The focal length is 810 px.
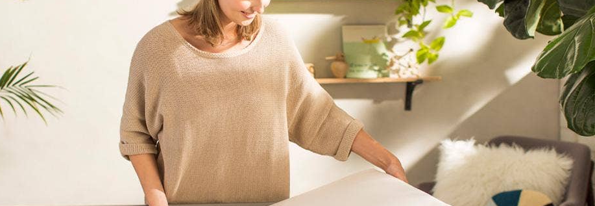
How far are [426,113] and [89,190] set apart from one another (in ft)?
5.01

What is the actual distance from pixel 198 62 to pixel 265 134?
0.23m

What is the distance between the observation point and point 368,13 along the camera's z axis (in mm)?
3480

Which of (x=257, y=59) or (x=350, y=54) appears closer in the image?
(x=257, y=59)

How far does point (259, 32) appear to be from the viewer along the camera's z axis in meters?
1.86

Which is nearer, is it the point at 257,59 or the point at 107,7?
the point at 257,59

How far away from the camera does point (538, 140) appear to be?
3.50 metres

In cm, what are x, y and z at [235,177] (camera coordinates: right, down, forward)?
(-15, 18, 189)

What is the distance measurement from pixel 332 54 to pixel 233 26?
1.67 meters

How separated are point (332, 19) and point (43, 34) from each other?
121 centimetres

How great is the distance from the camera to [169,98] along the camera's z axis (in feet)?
5.88

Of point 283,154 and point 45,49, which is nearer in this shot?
point 283,154

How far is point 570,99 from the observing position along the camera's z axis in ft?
6.20

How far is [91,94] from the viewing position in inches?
132

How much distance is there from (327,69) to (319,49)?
0.32ft

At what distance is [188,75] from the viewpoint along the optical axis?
179 cm

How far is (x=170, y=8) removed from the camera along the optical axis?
3.34m

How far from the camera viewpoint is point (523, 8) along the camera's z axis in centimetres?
203

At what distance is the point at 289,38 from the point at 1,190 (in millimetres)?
1969

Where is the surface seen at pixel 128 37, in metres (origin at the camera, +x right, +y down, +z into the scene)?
(-0.71, -0.27, 3.34)

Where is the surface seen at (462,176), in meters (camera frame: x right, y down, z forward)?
(0.68, 0.30, 3.34)
